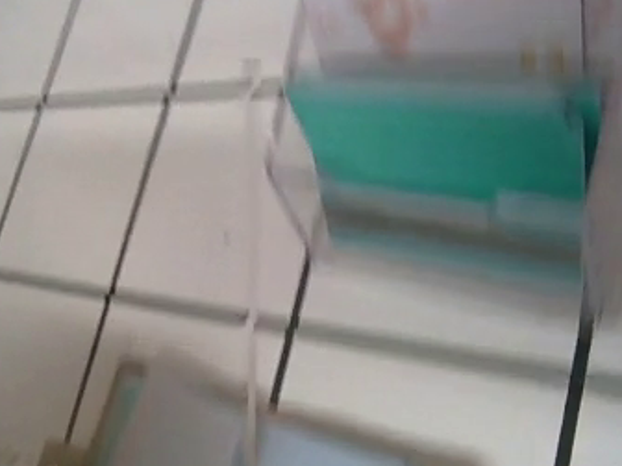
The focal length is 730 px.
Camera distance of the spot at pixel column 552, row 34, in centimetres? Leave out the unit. 19.7
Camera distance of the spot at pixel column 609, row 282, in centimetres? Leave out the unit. 21.6
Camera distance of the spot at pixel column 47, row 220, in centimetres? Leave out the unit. 36.4
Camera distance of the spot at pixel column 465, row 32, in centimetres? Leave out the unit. 21.1
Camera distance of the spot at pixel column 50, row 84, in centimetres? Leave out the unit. 40.2
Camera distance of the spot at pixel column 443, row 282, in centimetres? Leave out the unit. 24.5
